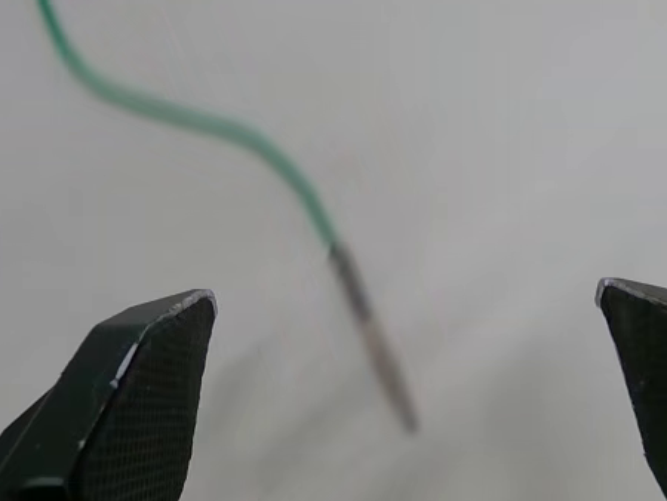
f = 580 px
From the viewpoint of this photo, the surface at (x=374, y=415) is 15 cm away.
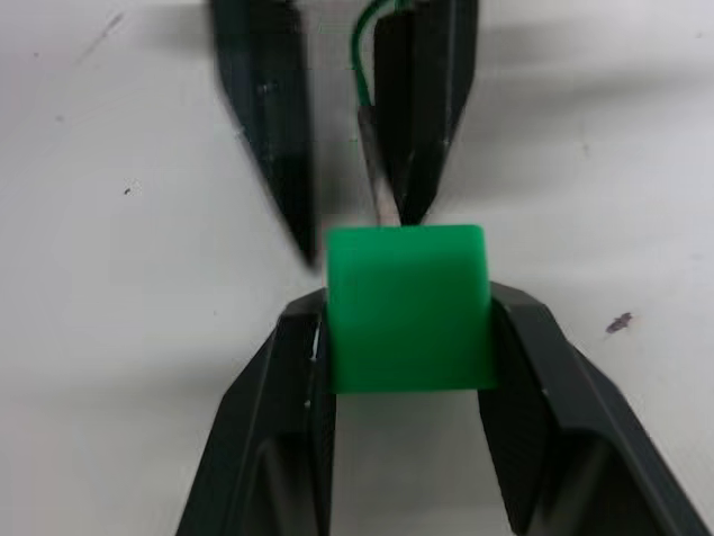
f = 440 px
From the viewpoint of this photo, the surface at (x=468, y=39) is 8 cm away.
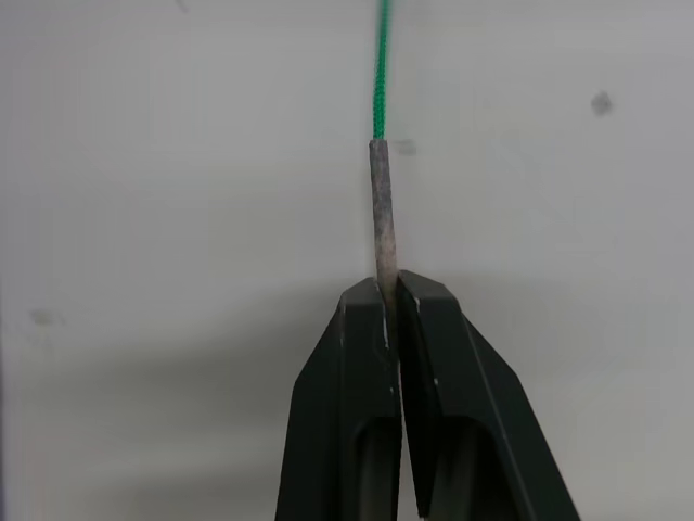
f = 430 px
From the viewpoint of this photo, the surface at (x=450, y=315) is 7 cm away.
